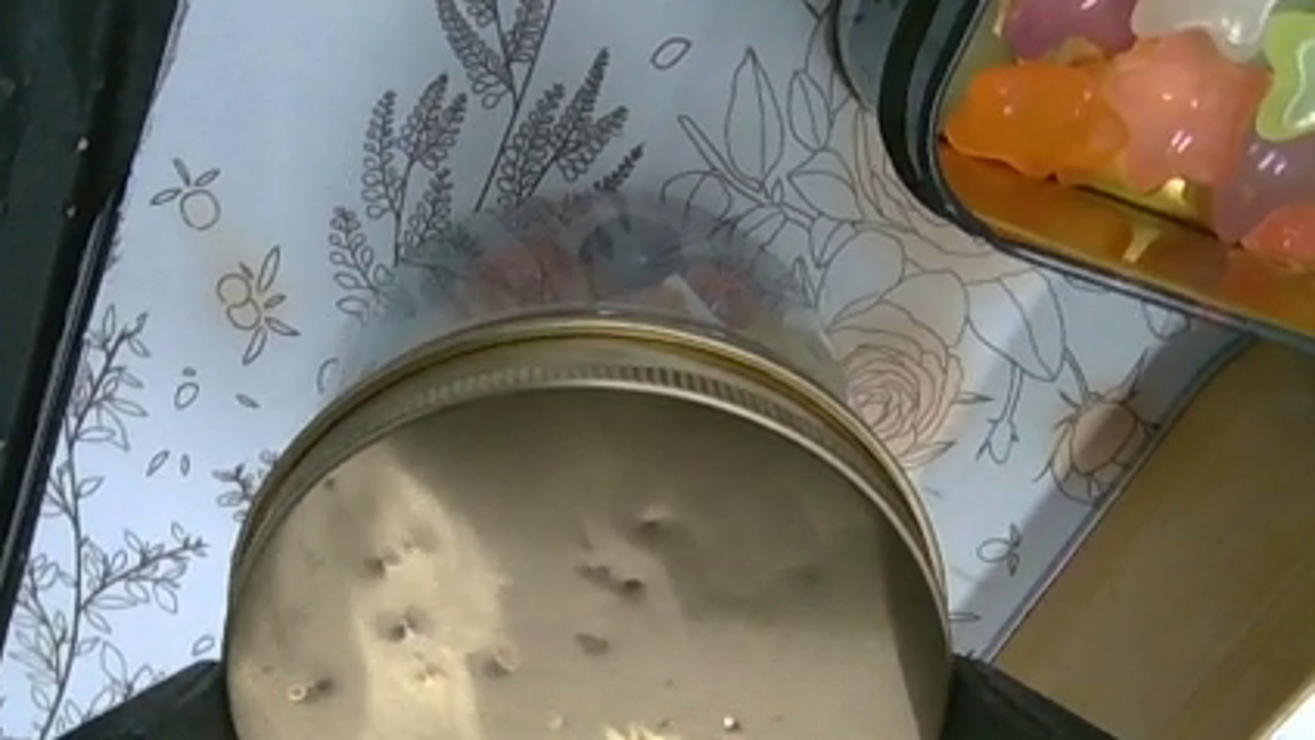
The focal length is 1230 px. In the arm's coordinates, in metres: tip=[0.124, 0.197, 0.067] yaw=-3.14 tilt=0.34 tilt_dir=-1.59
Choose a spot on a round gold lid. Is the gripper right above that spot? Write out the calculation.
Round gold lid: pixel (585, 626)
Going straight down, the gripper lands at: (589, 687)
Error right in the picture ≈ 0.000 m
Error up in the picture ≈ 0.018 m
Picture right, in the arm's axes = (cos(yaw), sin(yaw)) = (cos(-3.14), sin(-3.14)) = (-1.000, -0.002)
Picture up, in the arm's axes = (-sin(yaw), cos(yaw)) = (0.002, -1.000)
Move = error right × picture right + error up × picture up = 0.000 × (-1.000, -0.002) + 0.018 × (0.002, -1.000) = (0.000, -0.018) m
New position = tip + move = (0.124, 0.197) + (0.000, -0.018) = (0.124, 0.179) m
Length of the move = √(0.000² + (-0.018)²) = 0.018 m
Lined up (within 0.02 m)? 0.018 < 0.02, so yes
